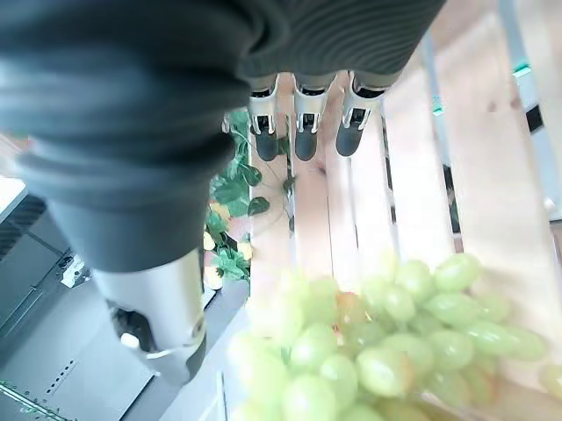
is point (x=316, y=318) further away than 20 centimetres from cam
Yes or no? No.
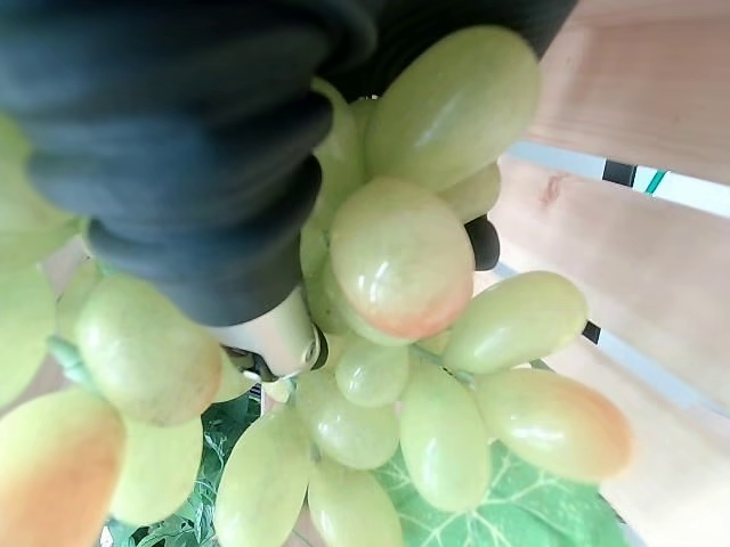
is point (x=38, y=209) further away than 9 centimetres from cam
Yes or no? No.
